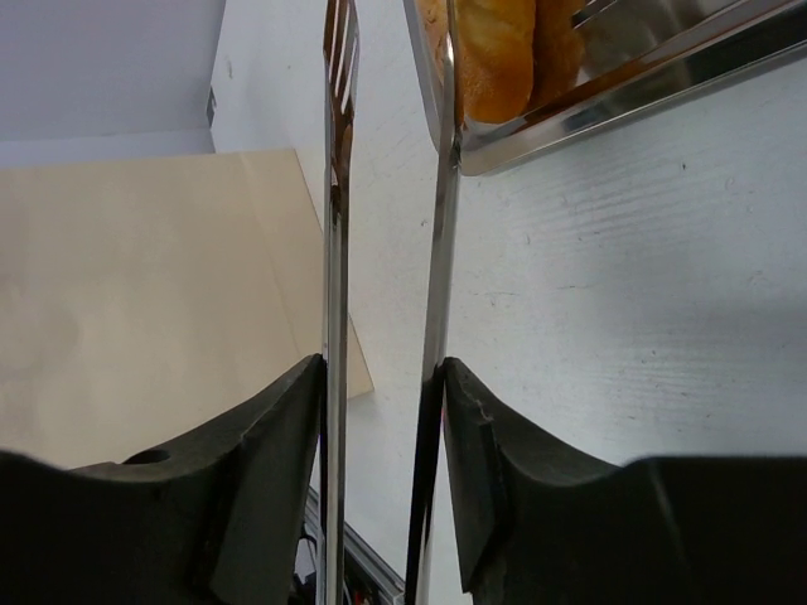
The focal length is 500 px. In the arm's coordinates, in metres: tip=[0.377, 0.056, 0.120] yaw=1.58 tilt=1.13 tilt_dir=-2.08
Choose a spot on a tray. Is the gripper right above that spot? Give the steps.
Tray: at (679, 53)
Going straight down, the gripper lands at: (624, 301)
Error right in the image ≈ 0.005 m
Error up in the image ≈ 0.088 m
Image right, in the arm's axes = (cos(yaw), sin(yaw)) = (cos(1.58), sin(1.58)) = (-0.009, 1.000)
Image up, in the arm's axes = (-sin(yaw), cos(yaw)) = (-1.000, -0.009)
Move = error right · image right + error up · image up = 0.005 · (-0.009, 1.000) + 0.088 · (-1.000, -0.009) = (-0.088, 0.004) m
Goal = tip + move = (0.377, 0.056) + (-0.088, 0.004) = (0.289, 0.060) m
Distance to move = √((-0.088)² + 0.004²) = 0.088 m
Lined up (within 0.02 m)? 0.088 ≥ 0.02, so no
